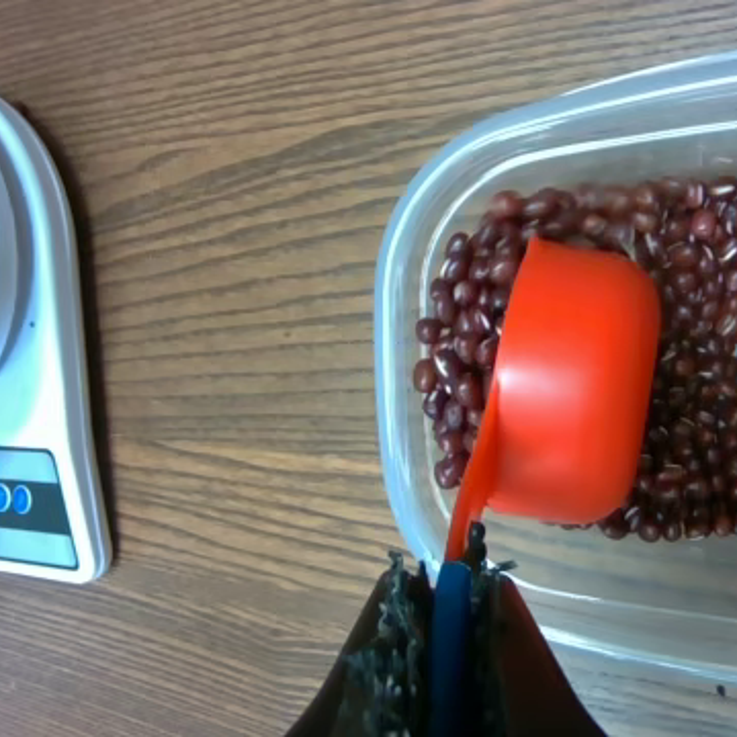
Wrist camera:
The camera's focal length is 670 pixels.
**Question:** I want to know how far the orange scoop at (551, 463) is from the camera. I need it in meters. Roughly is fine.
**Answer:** about 0.13 m

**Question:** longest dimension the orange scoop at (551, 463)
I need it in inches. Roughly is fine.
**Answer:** about 2 in

